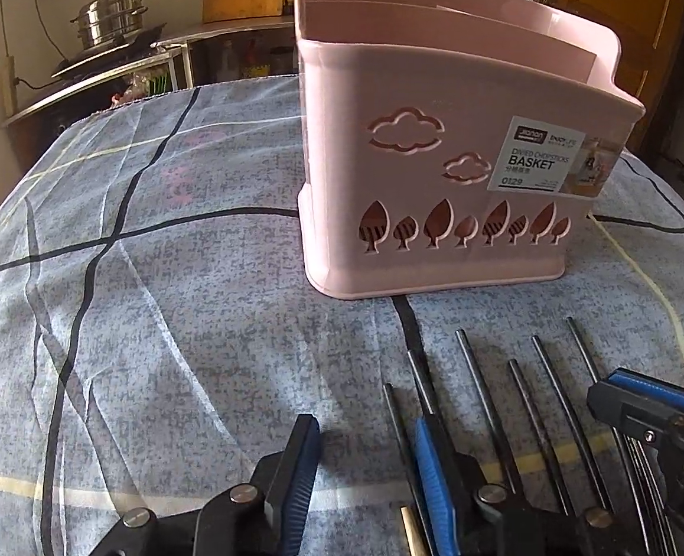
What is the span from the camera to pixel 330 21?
0.116 meters

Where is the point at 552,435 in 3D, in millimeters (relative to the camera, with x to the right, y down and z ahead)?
(83, 60, 116)

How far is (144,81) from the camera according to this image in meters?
0.941

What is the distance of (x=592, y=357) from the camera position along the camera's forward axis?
5.58 inches

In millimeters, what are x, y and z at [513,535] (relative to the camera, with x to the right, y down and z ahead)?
(34, 50, 53)

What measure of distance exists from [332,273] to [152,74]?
1.195 meters

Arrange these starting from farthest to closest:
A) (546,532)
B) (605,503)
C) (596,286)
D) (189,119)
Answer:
(189,119) → (596,286) → (605,503) → (546,532)

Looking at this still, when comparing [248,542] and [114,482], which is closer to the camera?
[248,542]

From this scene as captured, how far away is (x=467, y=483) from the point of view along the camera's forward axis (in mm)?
74

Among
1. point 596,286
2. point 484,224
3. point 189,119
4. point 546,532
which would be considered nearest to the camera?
point 546,532

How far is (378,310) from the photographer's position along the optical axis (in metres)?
0.158

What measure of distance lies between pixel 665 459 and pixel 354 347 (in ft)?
0.422

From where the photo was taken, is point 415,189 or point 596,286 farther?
point 596,286

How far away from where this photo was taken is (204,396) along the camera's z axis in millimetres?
127

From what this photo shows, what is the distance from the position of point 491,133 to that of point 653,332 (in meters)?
0.152

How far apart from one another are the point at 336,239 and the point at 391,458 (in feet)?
0.289

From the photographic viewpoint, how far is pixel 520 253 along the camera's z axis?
168mm

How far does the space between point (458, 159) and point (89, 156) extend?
0.355m

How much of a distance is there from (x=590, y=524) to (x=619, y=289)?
17.3 centimetres

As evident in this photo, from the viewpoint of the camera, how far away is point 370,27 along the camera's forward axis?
120 mm

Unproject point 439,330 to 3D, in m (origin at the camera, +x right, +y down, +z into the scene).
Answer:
(0.042, 0.022, 0.150)

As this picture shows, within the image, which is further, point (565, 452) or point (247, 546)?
point (565, 452)

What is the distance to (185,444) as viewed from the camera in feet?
0.375
